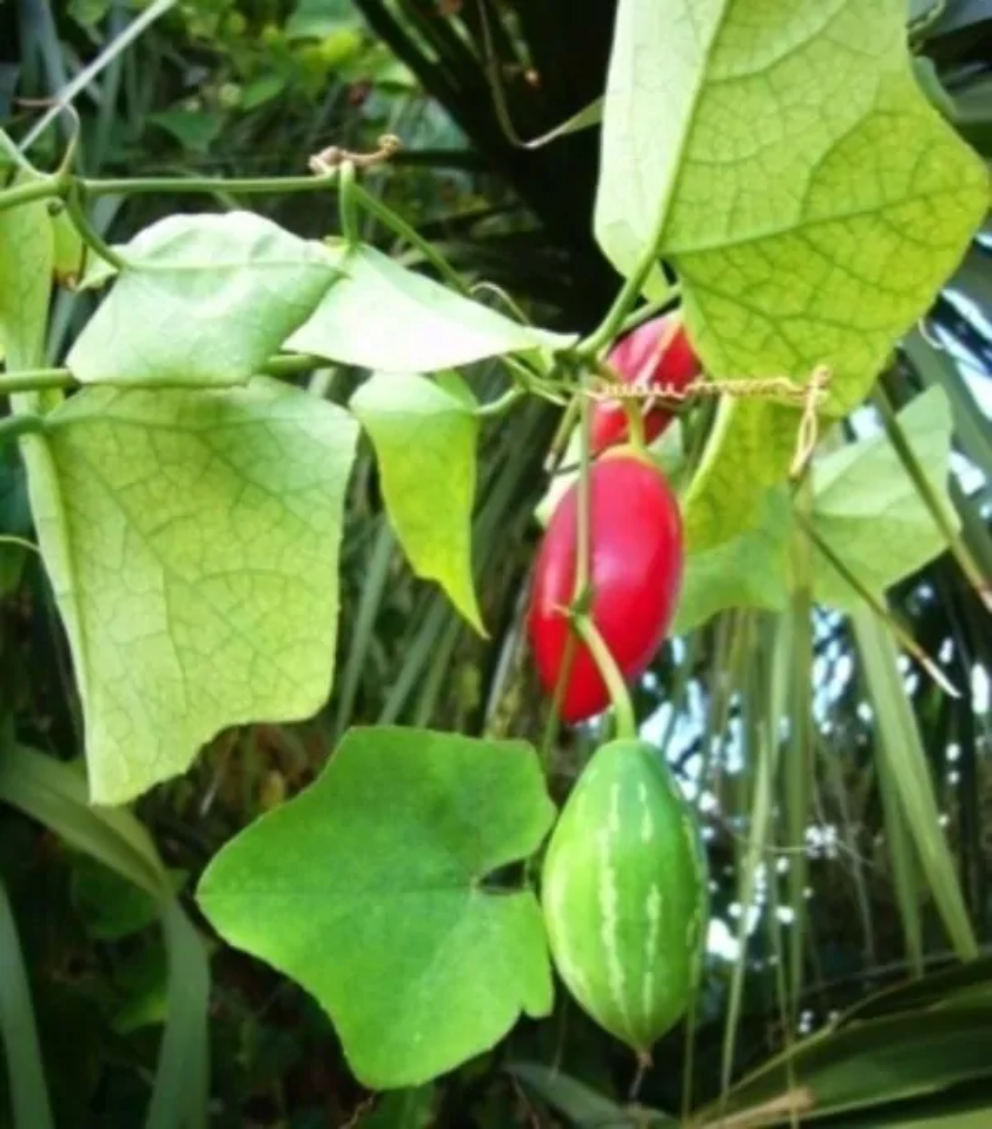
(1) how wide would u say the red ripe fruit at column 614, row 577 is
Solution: 2.6 cm
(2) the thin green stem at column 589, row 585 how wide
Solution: 0.3 cm
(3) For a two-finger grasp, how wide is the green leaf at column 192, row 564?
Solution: 6.5 cm
